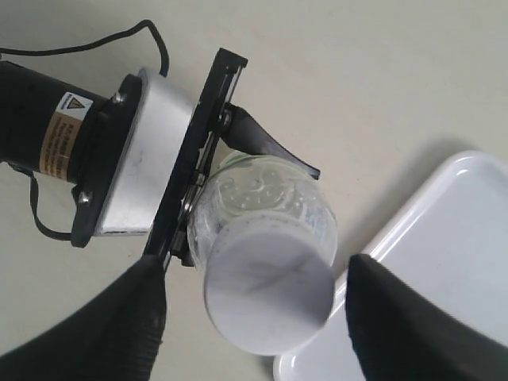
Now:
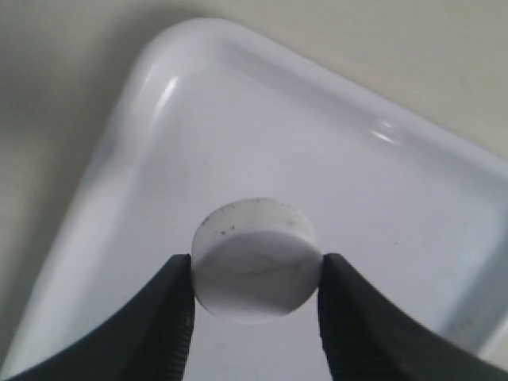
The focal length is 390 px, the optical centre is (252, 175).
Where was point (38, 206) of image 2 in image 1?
[367, 214]
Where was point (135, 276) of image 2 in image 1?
[407, 265]
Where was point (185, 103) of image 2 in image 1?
[461, 183]
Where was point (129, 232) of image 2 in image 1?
[412, 240]
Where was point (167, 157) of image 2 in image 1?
[444, 207]
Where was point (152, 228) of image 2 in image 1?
[425, 241]
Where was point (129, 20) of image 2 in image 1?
[443, 140]
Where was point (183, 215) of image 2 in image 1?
[444, 239]
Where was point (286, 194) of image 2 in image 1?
[503, 243]
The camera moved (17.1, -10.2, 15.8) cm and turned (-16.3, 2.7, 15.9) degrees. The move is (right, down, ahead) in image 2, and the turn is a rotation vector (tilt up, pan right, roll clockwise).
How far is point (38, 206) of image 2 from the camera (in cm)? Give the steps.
Same point in image 1: (367, 214)
Lens distortion: small
Corrected for the turn = (367, 214) rotated by (16.3, -2.7, -15.9) degrees = (341, 73)
Parallax in x = 341 - 38 = 303 px
Pixels from centre = 341 - 252 = 89 px
Depth = (focal length · move right - pixels from centre · move ahead) / parallax = (390 · 17.1 - 89 · 15.8) / 303 = (6669 - 1406.2) / 303 = 5262.8 / 303 = 17.4 cm
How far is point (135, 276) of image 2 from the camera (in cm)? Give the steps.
Same point in image 1: (407, 265)
Lens distortion: small
Corrected for the turn = (407, 265) rotated by (16.3, -2.7, -15.9) degrees = (388, 111)
Parallax in x = 388 - 135 = 253 px
Pixels from centre = 388 - 252 = 136 px
Depth = (focal length · move right - pixels from centre · move ahead) / parallax = (390 · 17.1 - 136 · 15.8) / 253 = (6669 - 2148.8) / 253 = 4520.2 / 253 = 17.9 cm
